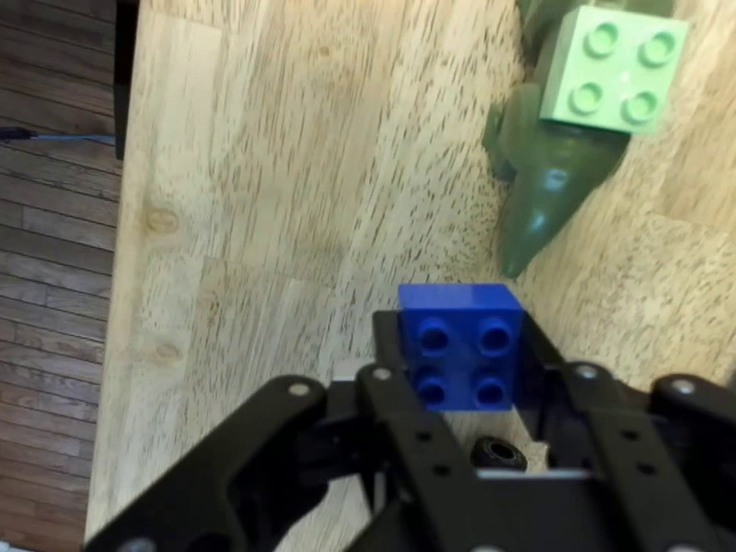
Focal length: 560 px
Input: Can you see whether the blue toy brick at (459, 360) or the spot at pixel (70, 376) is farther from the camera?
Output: My answer is the spot at pixel (70, 376).
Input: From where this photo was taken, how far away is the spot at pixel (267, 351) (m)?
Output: Maybe 0.282 metres.
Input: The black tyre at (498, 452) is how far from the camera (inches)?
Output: Close to 11.5 inches.
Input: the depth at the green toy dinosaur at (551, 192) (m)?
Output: Depth: 0.211 metres.
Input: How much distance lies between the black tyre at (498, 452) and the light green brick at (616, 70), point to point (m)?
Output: It's about 0.197 metres.
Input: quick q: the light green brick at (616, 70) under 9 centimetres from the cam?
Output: no
